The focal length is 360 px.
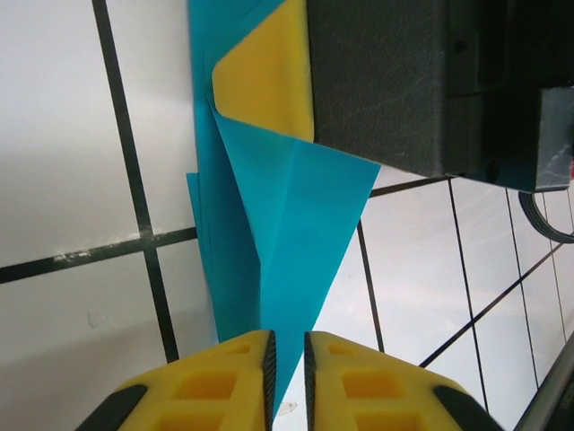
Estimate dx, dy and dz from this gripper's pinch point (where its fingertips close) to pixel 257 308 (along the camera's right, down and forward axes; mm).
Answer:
(-11, -2, 31)

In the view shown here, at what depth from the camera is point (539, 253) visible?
1.118ft

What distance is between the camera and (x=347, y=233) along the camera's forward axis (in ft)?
0.48

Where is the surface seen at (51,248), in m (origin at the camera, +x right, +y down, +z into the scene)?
(-0.062, 0.008, 0.093)

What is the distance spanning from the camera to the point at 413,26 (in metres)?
0.08

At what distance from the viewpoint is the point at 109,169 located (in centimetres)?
10.3

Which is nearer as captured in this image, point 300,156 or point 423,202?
point 300,156

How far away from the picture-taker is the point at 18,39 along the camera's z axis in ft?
0.30

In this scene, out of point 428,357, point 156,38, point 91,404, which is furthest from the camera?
point 428,357

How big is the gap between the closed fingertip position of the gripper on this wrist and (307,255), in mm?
47

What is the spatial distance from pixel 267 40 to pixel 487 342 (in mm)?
258

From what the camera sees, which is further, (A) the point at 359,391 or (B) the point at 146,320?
(B) the point at 146,320

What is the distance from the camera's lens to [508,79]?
9.0 cm

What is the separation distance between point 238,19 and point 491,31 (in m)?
0.09

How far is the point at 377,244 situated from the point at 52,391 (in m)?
0.14

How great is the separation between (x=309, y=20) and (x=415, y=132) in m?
0.04

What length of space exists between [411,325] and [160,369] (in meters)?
0.16

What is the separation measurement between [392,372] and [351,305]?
3.79 inches

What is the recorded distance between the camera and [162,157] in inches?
4.47

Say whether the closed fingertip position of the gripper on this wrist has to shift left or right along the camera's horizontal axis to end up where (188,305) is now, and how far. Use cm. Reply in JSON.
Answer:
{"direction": "left", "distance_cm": 3.3}

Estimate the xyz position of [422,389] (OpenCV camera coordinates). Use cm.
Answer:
(2.4, 3.0, 6.2)

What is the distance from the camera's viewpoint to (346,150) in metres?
0.09

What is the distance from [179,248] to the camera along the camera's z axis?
0.376 ft

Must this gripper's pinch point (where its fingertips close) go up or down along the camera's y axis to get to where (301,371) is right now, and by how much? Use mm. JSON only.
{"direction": "down", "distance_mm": 28}

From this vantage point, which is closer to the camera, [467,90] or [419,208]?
[467,90]

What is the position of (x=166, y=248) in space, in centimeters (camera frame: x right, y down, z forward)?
(-3.8, 1.0, 11.2)

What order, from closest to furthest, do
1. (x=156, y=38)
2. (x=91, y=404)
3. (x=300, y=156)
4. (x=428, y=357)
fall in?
(x=91, y=404) → (x=156, y=38) → (x=300, y=156) → (x=428, y=357)
